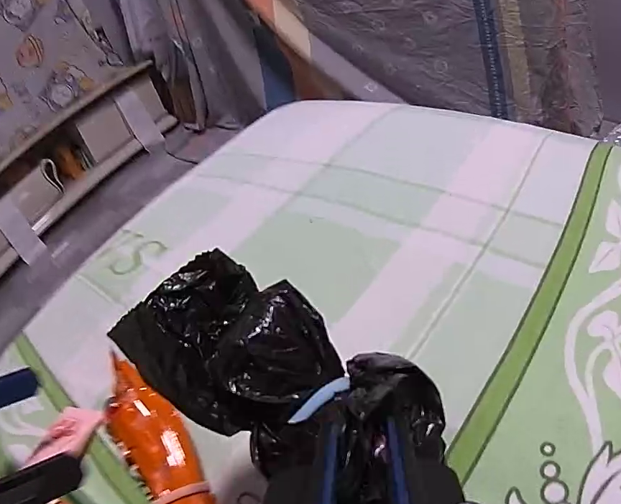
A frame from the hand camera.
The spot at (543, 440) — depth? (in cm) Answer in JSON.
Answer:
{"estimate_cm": 17.9}
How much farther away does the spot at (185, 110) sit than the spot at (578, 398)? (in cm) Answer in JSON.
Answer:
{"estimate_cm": 206.3}
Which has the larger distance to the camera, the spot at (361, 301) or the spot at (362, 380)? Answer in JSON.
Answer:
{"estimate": "spot at (361, 301)"}
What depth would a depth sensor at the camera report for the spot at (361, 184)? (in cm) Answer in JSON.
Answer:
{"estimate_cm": 37.8}
